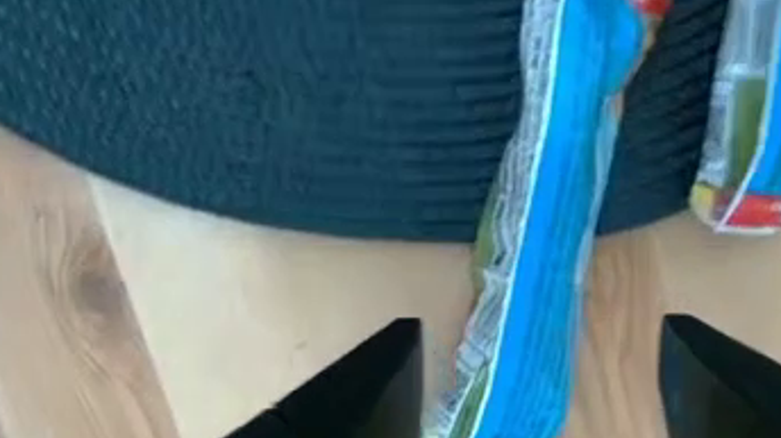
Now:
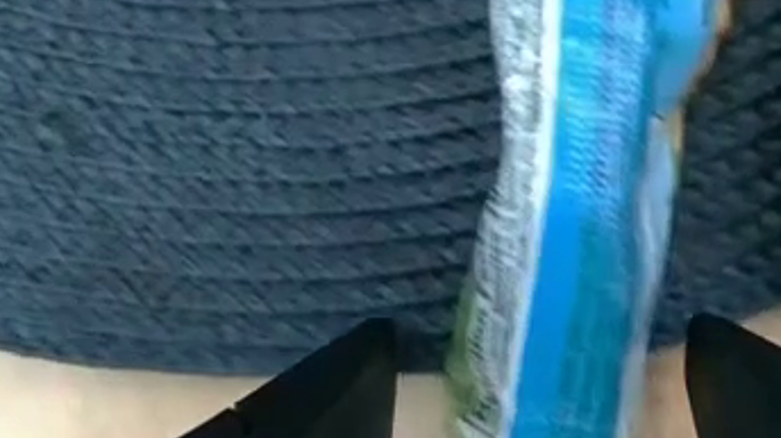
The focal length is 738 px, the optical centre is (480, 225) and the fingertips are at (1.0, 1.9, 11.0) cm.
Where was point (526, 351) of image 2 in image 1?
[531, 217]
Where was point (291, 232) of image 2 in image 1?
[389, 151]
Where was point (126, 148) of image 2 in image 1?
[289, 95]
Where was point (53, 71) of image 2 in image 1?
[248, 45]
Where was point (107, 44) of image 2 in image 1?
[283, 30]
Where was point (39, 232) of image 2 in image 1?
[234, 143]
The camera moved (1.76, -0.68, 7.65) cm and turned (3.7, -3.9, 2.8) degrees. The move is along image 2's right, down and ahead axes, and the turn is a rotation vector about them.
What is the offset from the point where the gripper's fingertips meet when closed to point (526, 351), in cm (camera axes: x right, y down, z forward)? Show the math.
Same point in image 1: (531, 217)
Lens distortion: small
With the camera's turn undone = (531, 217) rotated by (-3.7, 3.9, -2.8) degrees = (583, 261)
Parallax in y = 261 - 351 = -90 px
Pixels from centre = 261 - 225 = 36 px
Depth = (focal length * move down - pixels from centre * move ahead) / parallax = (738 * (-0.68) - 36 * 7.65) / (-90) = (-501.84 - 275.4) / (-90) = -777.24 / (-90) = 8.6 cm
Right of the camera = (x - centre x) * depth / focal length = (526 - 480) * 8.6 / 738 = 0.5 cm
Down from the camera = (y - centre y) * depth / focal length = (351 - 225) * 8.6 / 738 = 1.5 cm
From the fingertips = (right, down, depth) - fingertips = (0.5, 1.5, 8.6) - (1.0, 1.9, 11.0) = (-0.5, -0.4, -2.4) cm
If I closed now, would that point be between the fingertips? maybe
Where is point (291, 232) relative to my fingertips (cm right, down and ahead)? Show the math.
Same point in image 1: (389, 151)
Lens distortion: small
With the camera's turn undone = (389, 151) rotated by (-3.7, 3.9, -2.8) degrees = (438, 202)
Parallax in x = 438 - 291 = 147 px
Pixels from centre = 438 - 480 = -42 px
Depth = (focal length * move right - pixels from centre * move ahead) / parallax = (738 * 1.76 - (-42) * 7.65) / 147 = (1298.88 - (-321.3)) / 147 = 1620.18 / 147 = 11.0 cm
Right of the camera = (x - centre x) * depth / focal length = (291 - 480) * 11.0 / 738 = -2.8 cm
Down from the camera = (y - centre y) * depth / focal length = (232 - 225) * 11.0 / 738 = 0.1 cm
From the fingertips = (right, down, depth) - fingertips = (-2.8, 0.1, 11.0) - (1.0, 1.9, 11.0) = (-3.8, -1.8, 0.0) cm
If I closed now, would that point be between the fingertips? maybe
